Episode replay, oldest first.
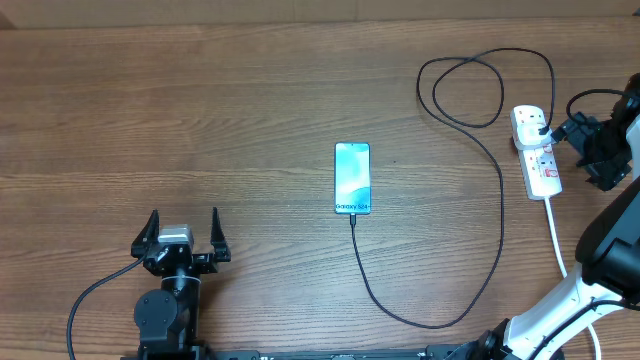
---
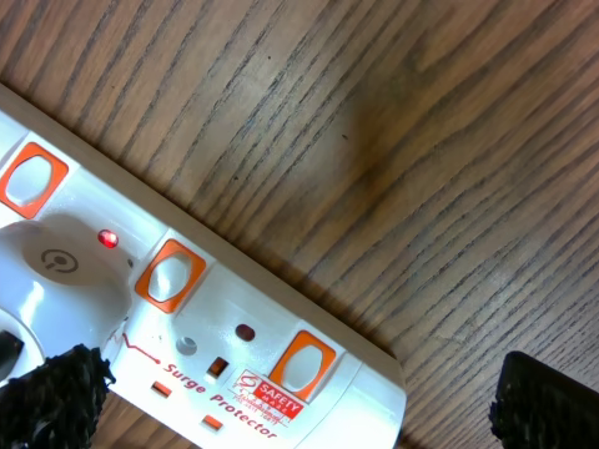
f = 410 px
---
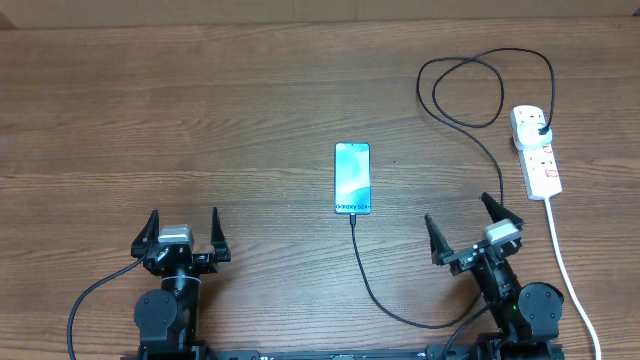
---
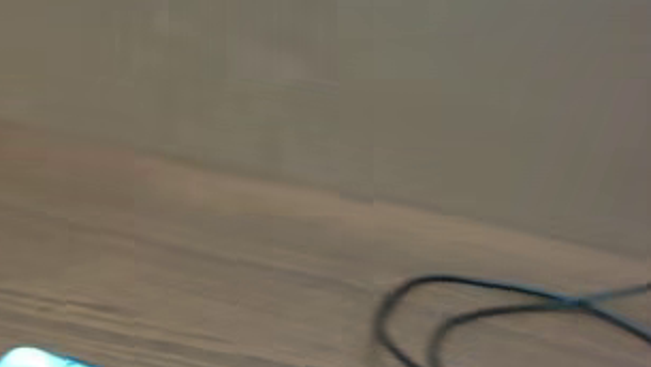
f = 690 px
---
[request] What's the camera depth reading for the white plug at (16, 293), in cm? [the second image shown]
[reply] The estimated depth of the white plug at (16, 293) from the camera is 10.3 cm.
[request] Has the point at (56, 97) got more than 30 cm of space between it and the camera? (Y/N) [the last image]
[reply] Y
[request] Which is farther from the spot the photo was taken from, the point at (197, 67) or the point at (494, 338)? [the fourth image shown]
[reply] Of the two, the point at (197, 67) and the point at (494, 338), the farther is the point at (197, 67).
